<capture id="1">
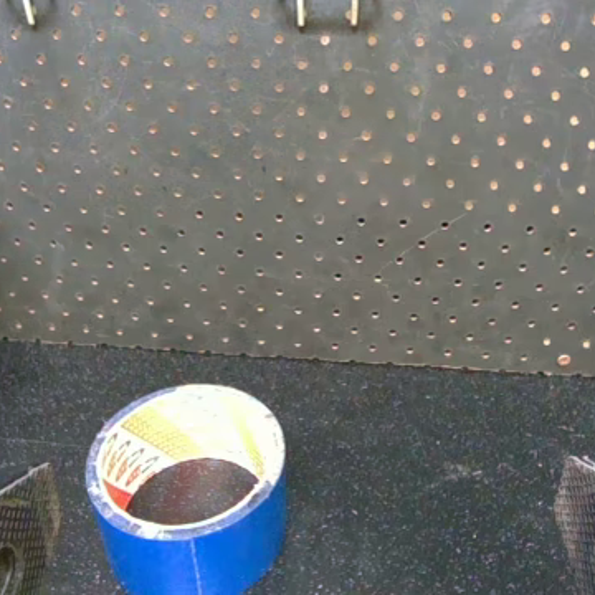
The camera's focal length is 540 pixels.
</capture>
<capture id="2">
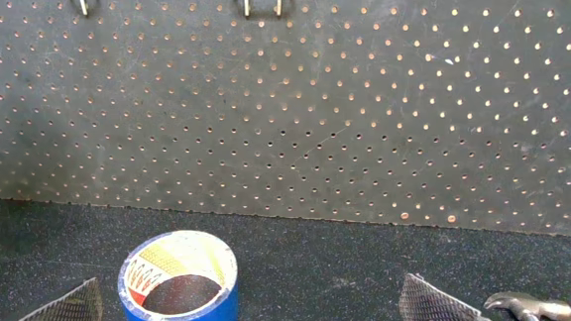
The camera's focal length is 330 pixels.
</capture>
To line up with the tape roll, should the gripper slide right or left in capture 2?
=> Left.
